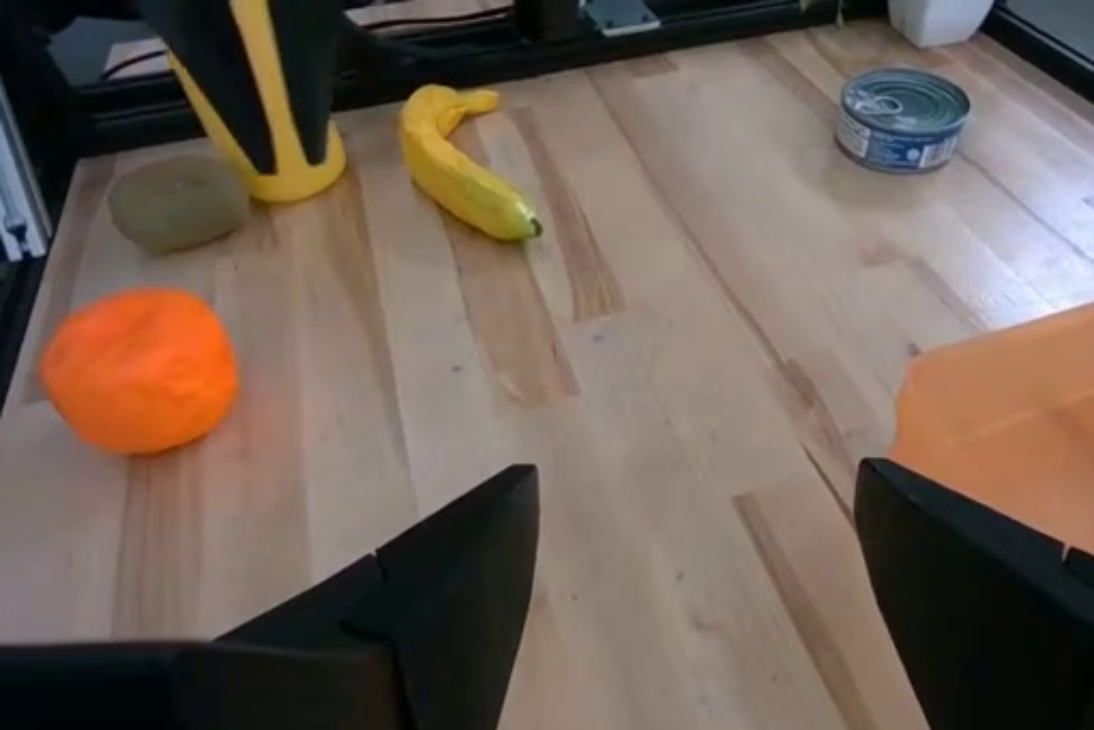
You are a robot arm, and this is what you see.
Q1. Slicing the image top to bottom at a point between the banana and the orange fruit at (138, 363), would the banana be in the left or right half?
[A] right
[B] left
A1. [A]

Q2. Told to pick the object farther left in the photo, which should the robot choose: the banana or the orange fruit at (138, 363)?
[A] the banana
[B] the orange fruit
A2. [B]

